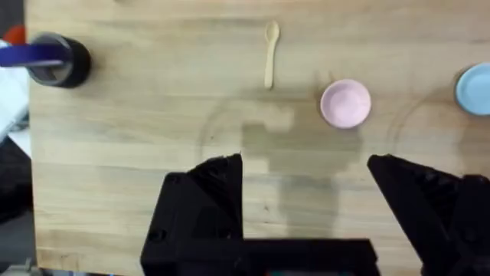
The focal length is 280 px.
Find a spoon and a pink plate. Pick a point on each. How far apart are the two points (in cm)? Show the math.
Spoon: at (269, 54), depth ≈ 47.8 cm
Pink plate: at (344, 103), depth ≈ 46.2 cm
Gap in the image plane ≈ 15.1 cm
Depth gap = 47.8 - 46.2 = 1.6 cm
Distance = √(gap in the image plane² + depth gap²) = √(15.1² + 1.6²) = 15.2 cm
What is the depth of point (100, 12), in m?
0.513
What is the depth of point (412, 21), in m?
0.445
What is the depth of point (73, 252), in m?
0.565
